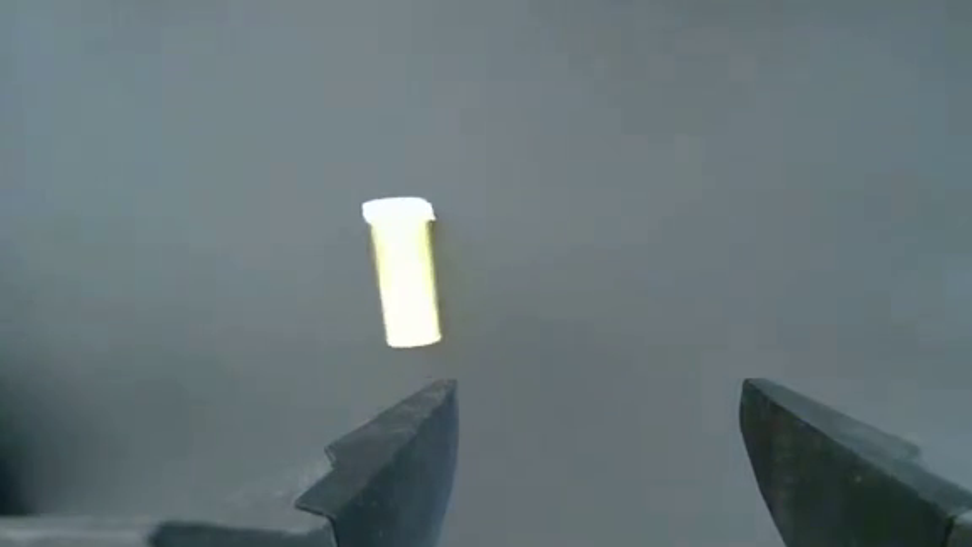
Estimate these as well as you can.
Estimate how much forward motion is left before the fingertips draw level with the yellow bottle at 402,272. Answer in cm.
Roughly 13.1 centimetres.
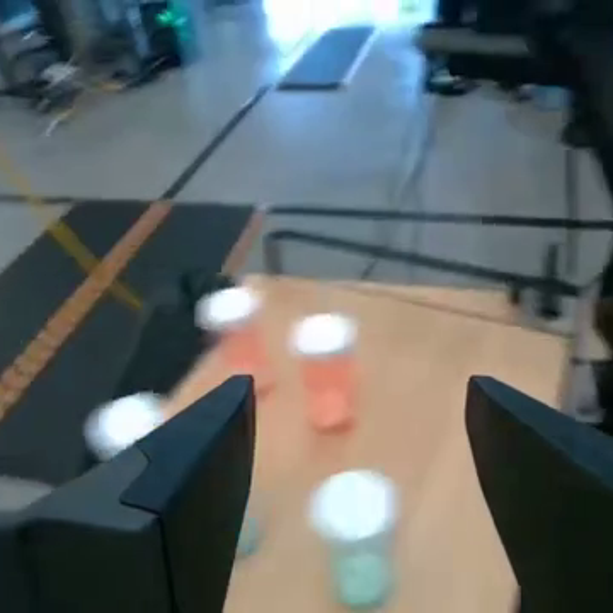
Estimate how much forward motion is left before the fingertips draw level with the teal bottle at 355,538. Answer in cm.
Roughly 4.5 centimetres.
